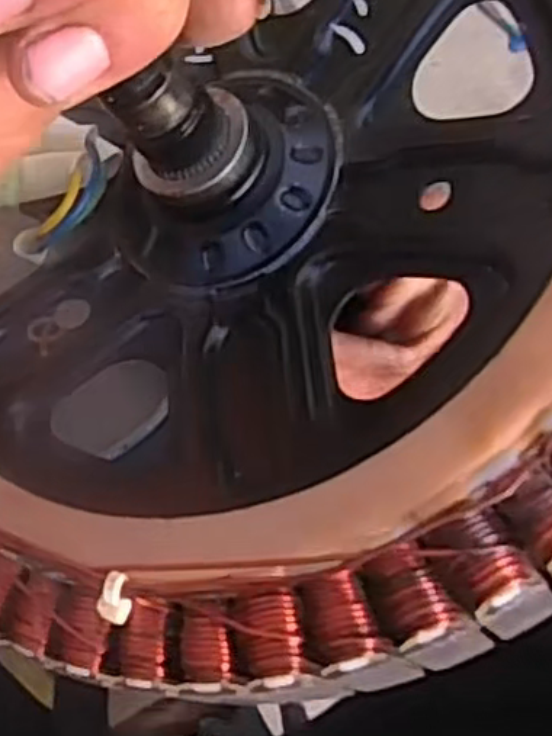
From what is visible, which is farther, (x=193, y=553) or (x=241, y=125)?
(x=241, y=125)

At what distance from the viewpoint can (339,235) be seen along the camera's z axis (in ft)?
0.609

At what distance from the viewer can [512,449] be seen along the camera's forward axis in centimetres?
14.7

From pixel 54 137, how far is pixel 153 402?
73 millimetres

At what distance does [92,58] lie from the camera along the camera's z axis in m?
0.135

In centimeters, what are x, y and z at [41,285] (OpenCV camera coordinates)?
(-5.5, -2.0, 20.6)

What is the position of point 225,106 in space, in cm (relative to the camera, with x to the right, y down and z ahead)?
(-1.0, -5.5, 18.6)

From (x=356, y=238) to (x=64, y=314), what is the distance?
2.66 inches

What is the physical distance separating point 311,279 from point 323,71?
2.04 inches

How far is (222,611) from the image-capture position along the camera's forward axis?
0.510ft

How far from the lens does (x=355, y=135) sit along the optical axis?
0.192 metres

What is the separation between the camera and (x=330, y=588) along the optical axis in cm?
15.1

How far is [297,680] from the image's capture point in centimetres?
14.9

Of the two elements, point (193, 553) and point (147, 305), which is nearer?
point (193, 553)

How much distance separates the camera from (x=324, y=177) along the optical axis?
19.1 centimetres

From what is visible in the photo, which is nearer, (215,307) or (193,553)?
(193,553)

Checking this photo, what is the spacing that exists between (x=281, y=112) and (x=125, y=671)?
116mm

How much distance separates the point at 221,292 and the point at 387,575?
0.230 feet

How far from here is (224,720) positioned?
24.68 inches

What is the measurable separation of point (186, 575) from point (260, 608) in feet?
0.043

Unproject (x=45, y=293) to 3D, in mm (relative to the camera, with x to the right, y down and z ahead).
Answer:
(-53, -17, 204)
